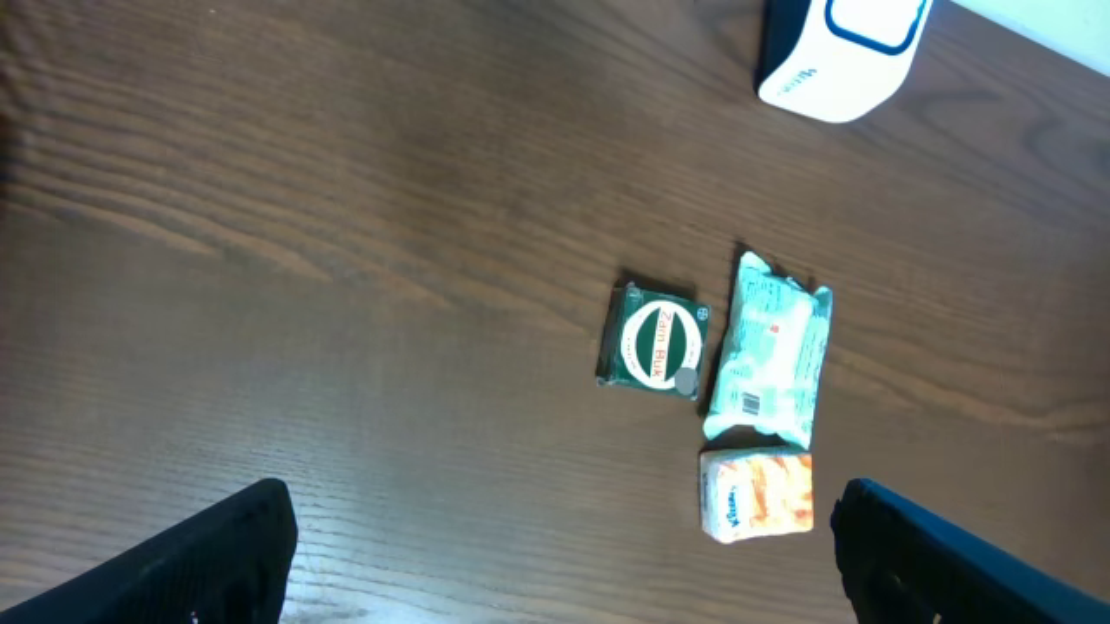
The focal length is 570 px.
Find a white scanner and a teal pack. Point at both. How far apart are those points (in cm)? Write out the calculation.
White scanner: at (838, 42), depth ≈ 36.2 cm
Teal pack: at (776, 338), depth ≈ 37.6 cm
Offset in the image plane ≈ 19.6 cm
Depth offset = 37.6 - 36.2 = 1.4 cm
Total distance = √(offset in the image plane² + depth offset²) = √(19.6² + 1.4²) = 19.6 cm
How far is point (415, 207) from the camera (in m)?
0.346
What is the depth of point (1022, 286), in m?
0.486
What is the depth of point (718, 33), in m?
0.412
